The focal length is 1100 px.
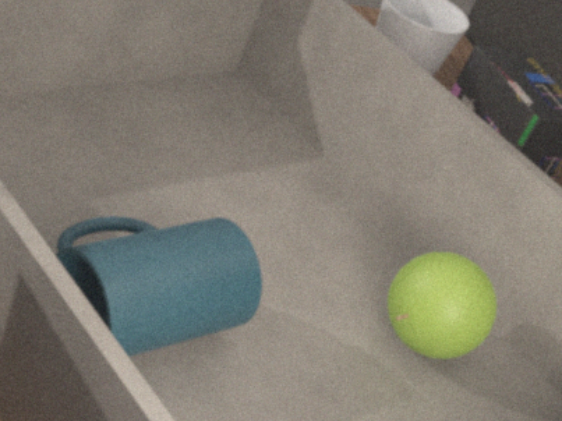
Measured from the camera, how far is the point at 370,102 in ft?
2.958

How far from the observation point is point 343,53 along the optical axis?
36.04 inches

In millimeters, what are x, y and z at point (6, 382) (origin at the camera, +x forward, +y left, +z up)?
(602, 153, -96)

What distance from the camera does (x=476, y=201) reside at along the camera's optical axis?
0.837m

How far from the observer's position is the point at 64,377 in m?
0.549

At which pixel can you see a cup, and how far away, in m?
[416,35], 1.038 m

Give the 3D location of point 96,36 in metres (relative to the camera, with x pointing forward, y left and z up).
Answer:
(0.886, 0.148, 0.140)

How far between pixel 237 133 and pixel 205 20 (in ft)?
0.337

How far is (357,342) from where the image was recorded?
0.774 m

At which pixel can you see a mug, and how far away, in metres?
(163, 279), 0.651 metres

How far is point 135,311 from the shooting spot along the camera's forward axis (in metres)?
0.636

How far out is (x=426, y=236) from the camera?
879mm

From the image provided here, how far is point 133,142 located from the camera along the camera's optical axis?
2.865 feet
